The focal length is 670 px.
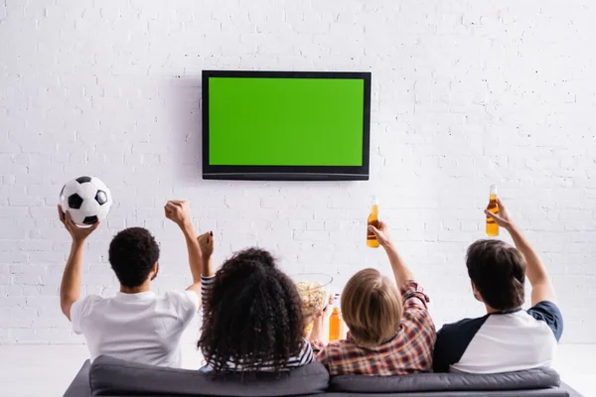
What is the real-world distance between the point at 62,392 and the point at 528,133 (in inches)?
127

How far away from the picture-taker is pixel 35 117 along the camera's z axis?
419 centimetres

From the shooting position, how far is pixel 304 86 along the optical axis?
4195 millimetres

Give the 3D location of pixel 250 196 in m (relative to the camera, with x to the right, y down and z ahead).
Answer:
(-0.30, -0.02, 4.31)

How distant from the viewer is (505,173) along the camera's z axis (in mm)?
4383

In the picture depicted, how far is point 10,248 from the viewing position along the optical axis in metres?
4.25

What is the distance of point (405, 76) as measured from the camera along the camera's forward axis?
429 centimetres

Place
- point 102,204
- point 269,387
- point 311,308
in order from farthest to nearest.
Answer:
point 102,204, point 311,308, point 269,387

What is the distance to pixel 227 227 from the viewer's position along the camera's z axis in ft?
14.2

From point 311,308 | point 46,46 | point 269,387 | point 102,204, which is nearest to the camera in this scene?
point 269,387

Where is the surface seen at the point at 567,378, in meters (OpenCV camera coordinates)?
(1.58, 1.05, 3.91)

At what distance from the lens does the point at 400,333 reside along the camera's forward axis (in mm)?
2143

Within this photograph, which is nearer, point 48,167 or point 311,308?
point 311,308

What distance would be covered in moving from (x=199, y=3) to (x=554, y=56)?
2.30 meters

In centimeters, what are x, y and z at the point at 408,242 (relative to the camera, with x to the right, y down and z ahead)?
(73, 29, 439)

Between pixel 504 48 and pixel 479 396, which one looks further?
pixel 504 48

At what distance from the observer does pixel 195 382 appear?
1.90 metres

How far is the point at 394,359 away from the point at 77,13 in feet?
10.2

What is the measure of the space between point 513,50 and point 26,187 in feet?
10.6

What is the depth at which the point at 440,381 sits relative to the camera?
201cm

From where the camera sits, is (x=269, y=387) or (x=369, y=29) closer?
(x=269, y=387)

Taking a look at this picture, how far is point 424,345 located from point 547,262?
261 cm

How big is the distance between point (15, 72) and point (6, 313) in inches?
60.2
